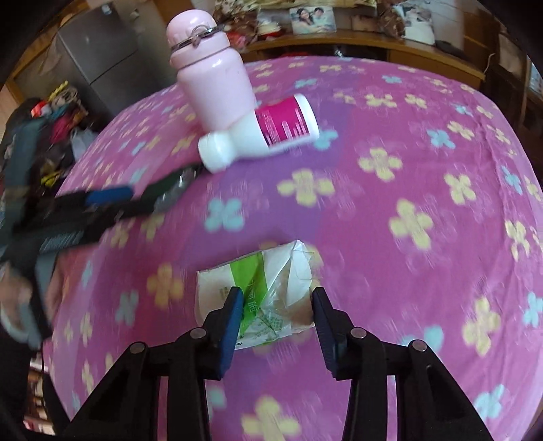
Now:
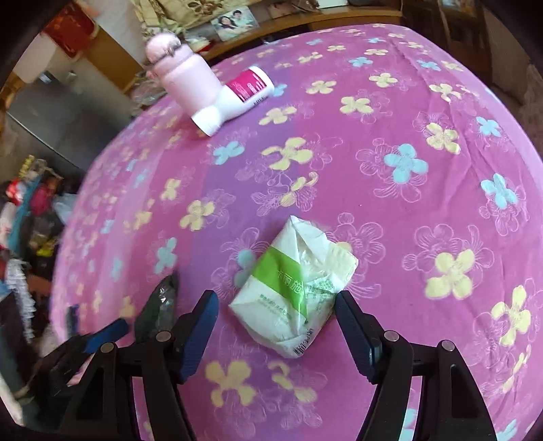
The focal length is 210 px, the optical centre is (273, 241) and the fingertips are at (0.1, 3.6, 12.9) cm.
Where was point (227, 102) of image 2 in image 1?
[248, 138]
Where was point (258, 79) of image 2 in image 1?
[300, 119]
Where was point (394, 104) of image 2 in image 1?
[459, 246]
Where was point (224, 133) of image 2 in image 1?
[231, 177]
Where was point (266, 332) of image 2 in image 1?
out of view
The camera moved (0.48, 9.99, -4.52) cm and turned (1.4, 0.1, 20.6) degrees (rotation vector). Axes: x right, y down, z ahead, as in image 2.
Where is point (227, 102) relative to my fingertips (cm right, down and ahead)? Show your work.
Same point in image 1: (248, 138)
Lens distortion: too large to triangulate
Depth ≈ 21.2 cm
Right of the camera ≈ -5.6 cm
Down from the camera ≈ -17.1 cm
Offset = (right, down, depth) - fingertips = (-5.6, -17.1, 21.2) - (0.1, 3.6, 12.9) = (-5.7, -20.7, 8.3) cm
Is that point where the fingertips would close? no
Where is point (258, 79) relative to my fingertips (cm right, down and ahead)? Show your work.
Same point in image 1: (300, 119)
Lens distortion: too large to triangulate
Depth ≈ 19.9 cm
Right of the camera ≈ -1.8 cm
Down from the camera ≈ -19.7 cm
Offset = (right, down, depth) - fingertips = (-1.8, -19.7, 19.9) - (0.1, 3.6, 12.9) = (-1.9, -23.3, 7.0) cm
Is that point where the fingertips would close? no
